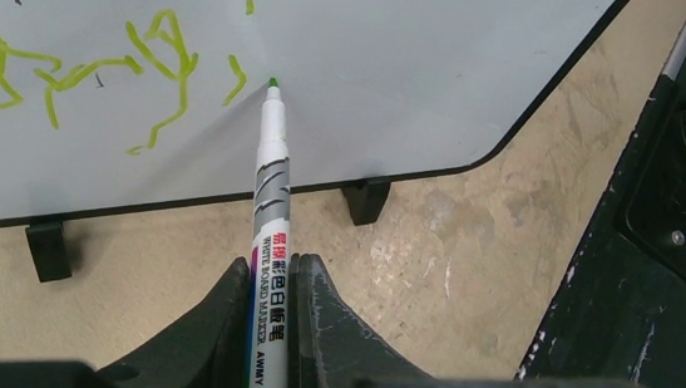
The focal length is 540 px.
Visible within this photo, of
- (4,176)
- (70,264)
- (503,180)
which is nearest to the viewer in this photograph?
(4,176)

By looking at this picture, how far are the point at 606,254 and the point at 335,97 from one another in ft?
0.744

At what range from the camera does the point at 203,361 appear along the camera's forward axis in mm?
75

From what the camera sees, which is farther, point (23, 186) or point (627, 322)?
point (627, 322)

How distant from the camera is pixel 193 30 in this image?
15.5 cm

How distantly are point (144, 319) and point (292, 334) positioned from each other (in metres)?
0.167

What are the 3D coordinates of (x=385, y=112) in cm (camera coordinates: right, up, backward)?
(1.7, 3.3, -22.0)

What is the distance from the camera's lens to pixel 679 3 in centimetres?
42.4

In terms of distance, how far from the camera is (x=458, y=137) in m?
0.255

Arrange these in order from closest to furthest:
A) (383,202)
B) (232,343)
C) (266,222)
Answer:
1. (232,343)
2. (266,222)
3. (383,202)

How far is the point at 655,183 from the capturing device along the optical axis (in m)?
0.359

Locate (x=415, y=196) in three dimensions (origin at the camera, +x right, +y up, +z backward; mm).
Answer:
(40, -1, -306)

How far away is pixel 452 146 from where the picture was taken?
0.262 metres

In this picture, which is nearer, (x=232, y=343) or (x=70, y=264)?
(x=232, y=343)

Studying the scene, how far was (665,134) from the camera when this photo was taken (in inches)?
14.67

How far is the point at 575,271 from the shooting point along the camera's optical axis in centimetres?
33.1

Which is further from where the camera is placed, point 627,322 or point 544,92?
point 627,322

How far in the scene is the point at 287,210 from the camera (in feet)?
0.474

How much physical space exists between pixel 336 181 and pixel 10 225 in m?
0.144

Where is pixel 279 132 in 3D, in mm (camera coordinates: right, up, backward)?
(-20, 19, -163)

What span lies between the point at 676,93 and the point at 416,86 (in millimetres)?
271

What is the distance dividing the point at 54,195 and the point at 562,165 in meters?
0.290

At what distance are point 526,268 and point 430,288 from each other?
0.064 meters
